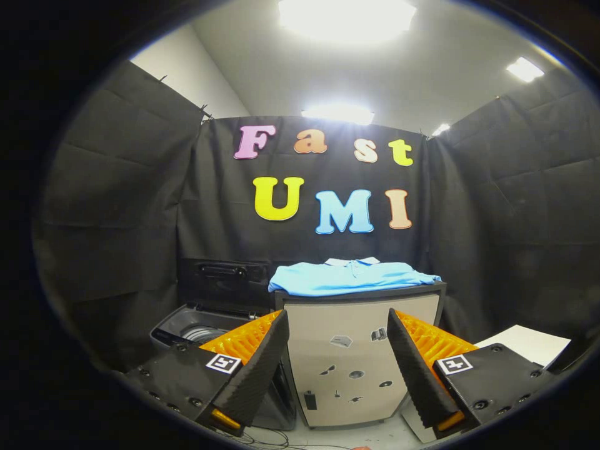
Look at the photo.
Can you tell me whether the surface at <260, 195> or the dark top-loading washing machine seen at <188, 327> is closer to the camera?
dark top-loading washing machine seen at <188, 327>
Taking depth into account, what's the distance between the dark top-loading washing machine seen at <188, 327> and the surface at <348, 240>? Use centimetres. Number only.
100.4
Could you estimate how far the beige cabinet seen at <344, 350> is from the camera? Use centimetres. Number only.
37.1
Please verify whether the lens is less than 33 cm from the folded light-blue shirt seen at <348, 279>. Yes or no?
no
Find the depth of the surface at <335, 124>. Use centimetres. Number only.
135.0
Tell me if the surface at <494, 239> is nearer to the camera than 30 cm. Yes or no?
no
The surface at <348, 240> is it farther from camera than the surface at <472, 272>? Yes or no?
yes
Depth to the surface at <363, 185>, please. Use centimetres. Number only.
122.7
